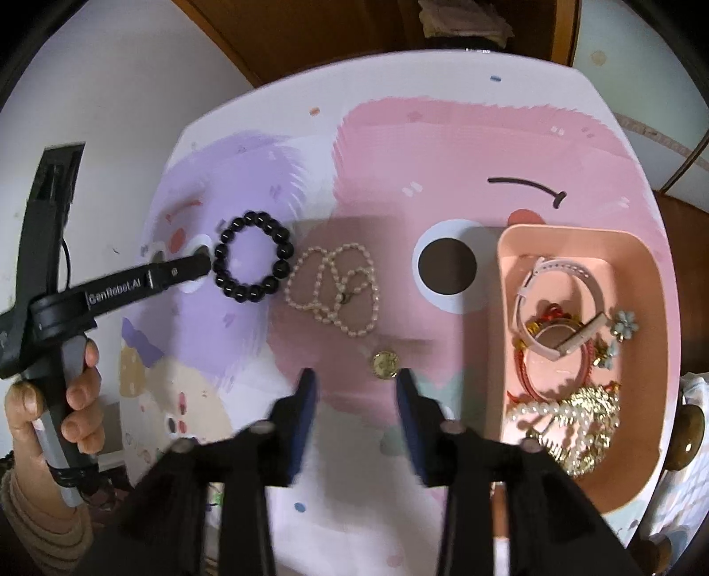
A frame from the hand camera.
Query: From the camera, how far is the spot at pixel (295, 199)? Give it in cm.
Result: 23.0 centimetres
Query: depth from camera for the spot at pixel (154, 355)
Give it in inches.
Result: 10.3 inches
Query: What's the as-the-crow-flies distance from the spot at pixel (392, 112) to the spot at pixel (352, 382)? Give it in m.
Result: 0.251 metres
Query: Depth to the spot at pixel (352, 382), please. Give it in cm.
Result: 18.4 centimetres
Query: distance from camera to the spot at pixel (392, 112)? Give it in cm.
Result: 21.9 centimetres
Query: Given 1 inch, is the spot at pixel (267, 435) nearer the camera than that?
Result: No
